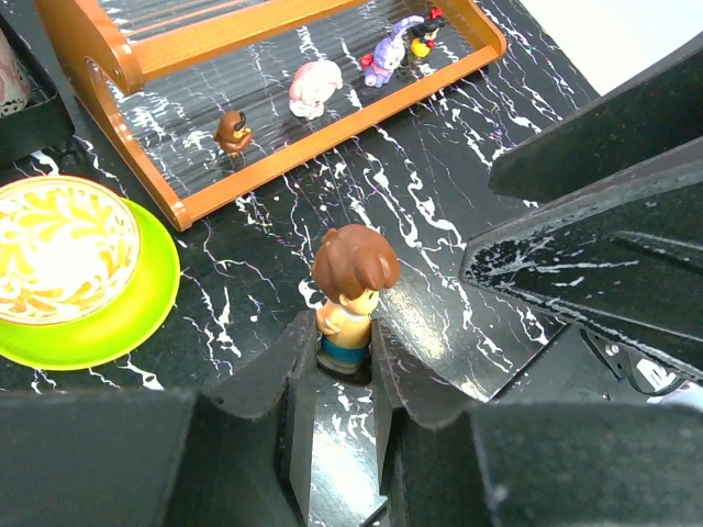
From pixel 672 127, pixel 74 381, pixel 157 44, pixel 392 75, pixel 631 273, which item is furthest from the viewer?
pixel 392 75

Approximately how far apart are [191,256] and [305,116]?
0.189m

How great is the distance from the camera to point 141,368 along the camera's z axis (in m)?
0.347

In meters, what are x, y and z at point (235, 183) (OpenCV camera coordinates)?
(-0.110, -0.078, 0.399)

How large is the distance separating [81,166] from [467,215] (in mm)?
398

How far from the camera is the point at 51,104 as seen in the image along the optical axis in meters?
0.333

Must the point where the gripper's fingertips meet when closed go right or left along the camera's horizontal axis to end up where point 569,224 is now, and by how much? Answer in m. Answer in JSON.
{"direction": "right", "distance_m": 0.049}

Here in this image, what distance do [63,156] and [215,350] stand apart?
8.93 inches

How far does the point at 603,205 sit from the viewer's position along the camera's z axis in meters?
0.088

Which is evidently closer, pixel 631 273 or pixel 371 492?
pixel 631 273

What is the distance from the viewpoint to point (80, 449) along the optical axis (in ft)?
0.102

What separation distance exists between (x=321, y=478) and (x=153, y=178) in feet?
0.951

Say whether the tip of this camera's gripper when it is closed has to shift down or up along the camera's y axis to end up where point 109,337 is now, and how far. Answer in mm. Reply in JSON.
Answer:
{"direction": "down", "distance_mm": 37}

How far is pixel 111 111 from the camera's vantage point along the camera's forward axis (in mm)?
351

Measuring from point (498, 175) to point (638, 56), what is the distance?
0.670 meters

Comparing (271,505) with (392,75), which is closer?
(271,505)

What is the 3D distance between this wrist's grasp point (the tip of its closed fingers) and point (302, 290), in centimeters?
26.4

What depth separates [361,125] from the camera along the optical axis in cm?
47.0

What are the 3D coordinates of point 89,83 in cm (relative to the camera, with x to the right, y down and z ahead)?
(-21.1, -14.7, 33.9)

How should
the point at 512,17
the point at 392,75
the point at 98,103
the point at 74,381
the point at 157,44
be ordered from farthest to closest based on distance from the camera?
the point at 512,17 > the point at 392,75 > the point at 98,103 > the point at 74,381 > the point at 157,44

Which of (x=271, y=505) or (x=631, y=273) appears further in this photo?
(x=631, y=273)

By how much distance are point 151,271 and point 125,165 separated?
11.3cm

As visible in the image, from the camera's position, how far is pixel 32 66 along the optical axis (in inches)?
14.31

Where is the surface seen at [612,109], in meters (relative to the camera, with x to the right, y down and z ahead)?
(0.081, -0.050, 0.133)

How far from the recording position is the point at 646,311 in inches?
3.83

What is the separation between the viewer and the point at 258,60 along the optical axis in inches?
19.08

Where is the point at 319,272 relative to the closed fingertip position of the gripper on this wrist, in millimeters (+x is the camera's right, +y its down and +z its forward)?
(-8, -18, -25)
